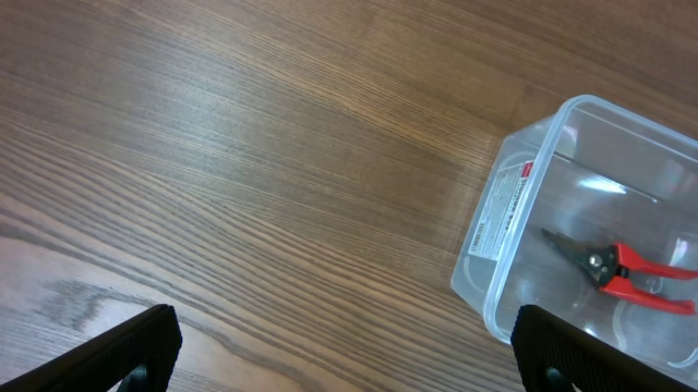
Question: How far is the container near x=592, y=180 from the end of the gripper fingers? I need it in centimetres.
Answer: 35.7 cm

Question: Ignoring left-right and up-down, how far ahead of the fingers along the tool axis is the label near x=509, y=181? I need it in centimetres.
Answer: 17.9 cm

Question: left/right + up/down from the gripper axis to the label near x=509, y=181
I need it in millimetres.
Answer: 124 mm right, then 36 mm down

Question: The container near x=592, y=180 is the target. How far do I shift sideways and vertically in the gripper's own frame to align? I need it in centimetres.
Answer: 24.3 cm right, then 6.6 cm down

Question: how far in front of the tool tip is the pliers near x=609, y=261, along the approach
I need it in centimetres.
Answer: 20.2 cm

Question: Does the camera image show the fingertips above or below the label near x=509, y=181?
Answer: Below

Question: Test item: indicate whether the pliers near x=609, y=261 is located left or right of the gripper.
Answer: Right

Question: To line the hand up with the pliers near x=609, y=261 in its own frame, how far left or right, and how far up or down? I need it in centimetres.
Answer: 24.7 cm right, then 12.9 cm down

